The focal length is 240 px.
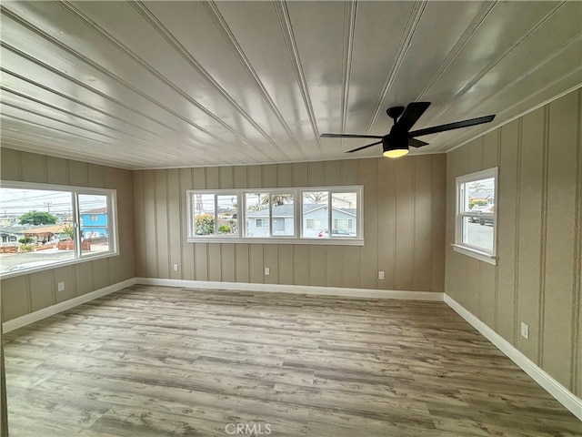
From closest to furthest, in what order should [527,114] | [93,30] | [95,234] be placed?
[93,30]
[527,114]
[95,234]

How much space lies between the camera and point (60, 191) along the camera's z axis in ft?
12.8

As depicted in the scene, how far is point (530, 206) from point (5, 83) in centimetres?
437

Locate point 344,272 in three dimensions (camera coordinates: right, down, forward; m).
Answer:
(0.98, 0.99, 4.44)

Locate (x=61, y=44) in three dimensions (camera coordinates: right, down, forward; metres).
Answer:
(-1.22, -0.93, 1.29)

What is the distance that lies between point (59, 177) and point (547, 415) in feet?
20.9

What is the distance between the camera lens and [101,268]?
4.54 m

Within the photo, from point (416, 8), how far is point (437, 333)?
3.38 meters

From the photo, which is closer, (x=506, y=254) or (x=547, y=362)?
(x=547, y=362)

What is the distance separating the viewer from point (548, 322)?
83.1 inches

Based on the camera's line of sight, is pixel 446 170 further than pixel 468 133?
Yes

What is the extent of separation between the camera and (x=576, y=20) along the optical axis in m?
1.19

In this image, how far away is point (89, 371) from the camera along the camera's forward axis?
2398mm

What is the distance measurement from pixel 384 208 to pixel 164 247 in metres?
4.47

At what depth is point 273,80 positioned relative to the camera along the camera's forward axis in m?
1.68

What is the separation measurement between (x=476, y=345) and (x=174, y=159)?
5155 mm

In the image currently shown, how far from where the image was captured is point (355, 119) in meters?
2.50

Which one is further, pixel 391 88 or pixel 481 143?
pixel 481 143

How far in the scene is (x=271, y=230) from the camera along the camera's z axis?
4766 millimetres

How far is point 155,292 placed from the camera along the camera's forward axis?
184 inches

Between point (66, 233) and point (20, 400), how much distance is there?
9.10 feet

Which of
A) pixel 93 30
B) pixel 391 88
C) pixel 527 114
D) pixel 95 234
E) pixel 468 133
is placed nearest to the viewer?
pixel 93 30

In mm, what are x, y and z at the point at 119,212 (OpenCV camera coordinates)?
(-3445, -119, 4863)
